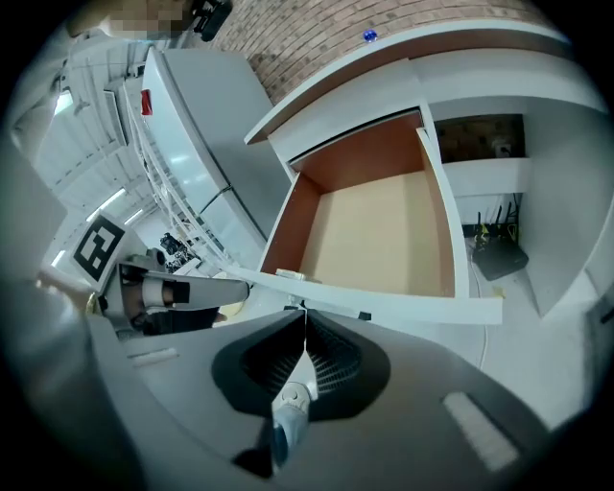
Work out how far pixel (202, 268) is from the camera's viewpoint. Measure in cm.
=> Approximately 155.0 cm.
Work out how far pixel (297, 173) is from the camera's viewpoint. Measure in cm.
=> Approximately 35.0 cm.
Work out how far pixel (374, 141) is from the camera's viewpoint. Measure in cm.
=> Approximately 22.4 cm.
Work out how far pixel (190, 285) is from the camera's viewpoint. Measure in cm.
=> Approximately 9.9 cm.
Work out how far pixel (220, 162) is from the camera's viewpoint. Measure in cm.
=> Approximately 46.4 cm.
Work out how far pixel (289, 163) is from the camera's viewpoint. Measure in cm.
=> Approximately 33.2 cm.
